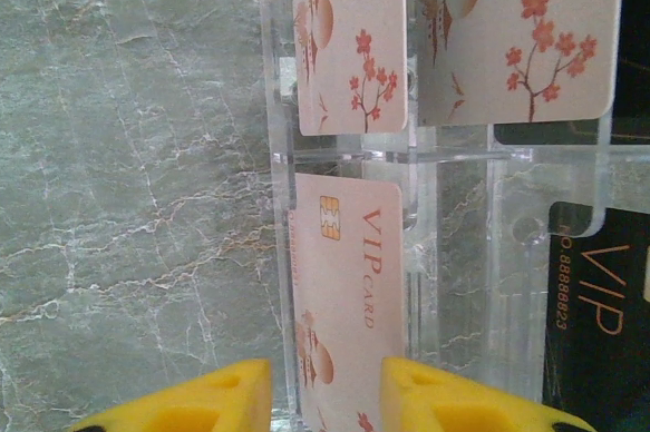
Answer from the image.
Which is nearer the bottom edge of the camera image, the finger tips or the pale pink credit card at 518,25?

The finger tips are closer to the bottom edge than the pale pink credit card at 518,25.

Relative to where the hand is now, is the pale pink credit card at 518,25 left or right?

Easy: right.

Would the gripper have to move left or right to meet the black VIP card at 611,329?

That's right.

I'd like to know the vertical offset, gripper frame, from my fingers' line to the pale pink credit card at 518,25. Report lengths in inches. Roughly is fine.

Around 3 inches up, I think.

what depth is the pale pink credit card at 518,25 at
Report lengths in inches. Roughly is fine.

That's 3 inches.

